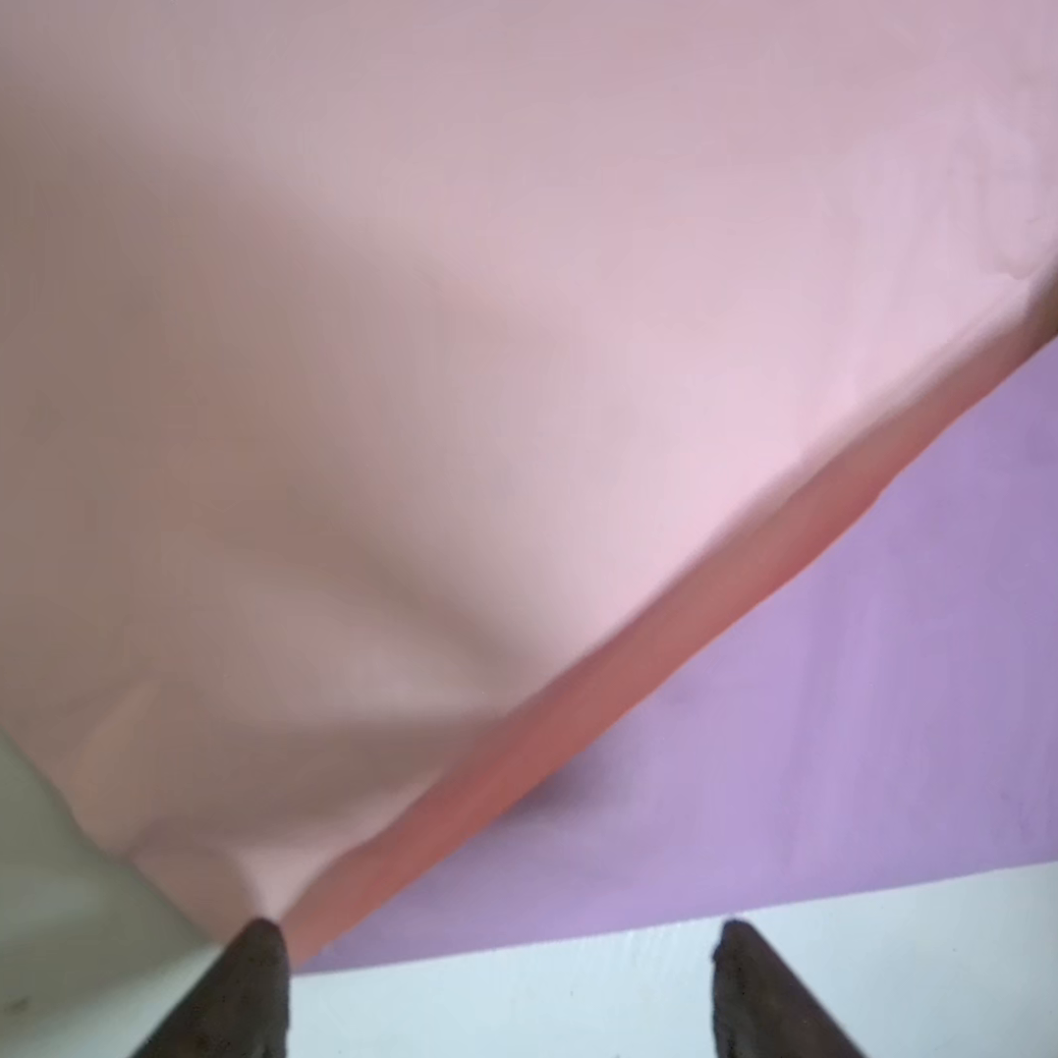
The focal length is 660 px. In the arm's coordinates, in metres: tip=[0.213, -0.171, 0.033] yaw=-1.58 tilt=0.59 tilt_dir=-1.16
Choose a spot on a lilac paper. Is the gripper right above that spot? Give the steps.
Lilac paper: at (916, 727)
Spot straight below the gripper: (418, 862)
Gap right in the picture ≈ 0.139 m
Gap up in the picture ≈ -0.005 m (measured in the arm's xy plane; from this camera angle, the point appears above the landing spot)
Picture right, in the arm's axes = (cos(yaw), sin(yaw)) = (cos(-1.58), sin(-1.58)) = (-0.009, -1.000)
Picture up, in the arm's axes = (-sin(yaw), cos(yaw)) = (1.000, -0.009)
Move = gap right × picture right + gap up × picture up = 0.139 × (-0.009, -1.000) + (-0.005) × (1.000, -0.009) = (-0.006, -0.139) m
Target = tip + move = (0.213, -0.171) + (-0.006, -0.139) = (0.207, -0.310) m
Distance to move = √((-0.006)² + (-0.139)²) = 0.139 m
Lined up (within 0.02 m)? 0.139 ≥ 0.02, so no
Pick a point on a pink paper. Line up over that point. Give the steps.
Pink paper: at (254, 351)
Spot straight below the gripper: (418, 862)
Gap right in the picture ≈ -0.022 m
Gap up in the picture ≈ 0.079 m
Picture right, in the arm's axes = (cos(yaw), sin(yaw)) = (cos(-1.58), sin(-1.58)) = (-0.009, -1.000)
Picture up, in the arm's axes = (-sin(yaw), cos(yaw)) = (1.000, -0.009)
Move = gap right × picture right + gap up × picture up = -0.022 × (-0.009, -1.000) + 0.079 × (1.000, -0.009) = (0.079, 0.021) m
Target = tip + move = (0.213, -0.171) + (0.079, 0.021) = (0.292, -0.150) m
Distance to move = √(0.079² + 0.021²) = 0.082 m
Lined up to begin with (within 0.02 m)? 0.082 ≥ 0.02, so no
